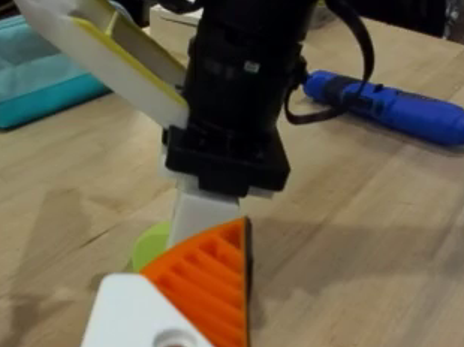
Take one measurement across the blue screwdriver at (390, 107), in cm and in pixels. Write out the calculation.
True span ≈ 4.5 cm
Opposite edges: (385, 128), (396, 89)
Apparent span = √((396 - 385)² + (128 - 89)²) = 41 px
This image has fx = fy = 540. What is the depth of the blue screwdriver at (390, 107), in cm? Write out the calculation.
Depth = focal length × true span / apparent span = 540 × 4.5 / 41 = 59.3 cm
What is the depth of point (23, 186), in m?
0.482
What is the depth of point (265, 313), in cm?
38.4
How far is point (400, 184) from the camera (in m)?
0.532
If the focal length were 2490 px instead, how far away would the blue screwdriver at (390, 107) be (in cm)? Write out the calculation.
Depth = focal length × true span / apparent span = 2490 × 4.5 / 41 = 273.3 cm
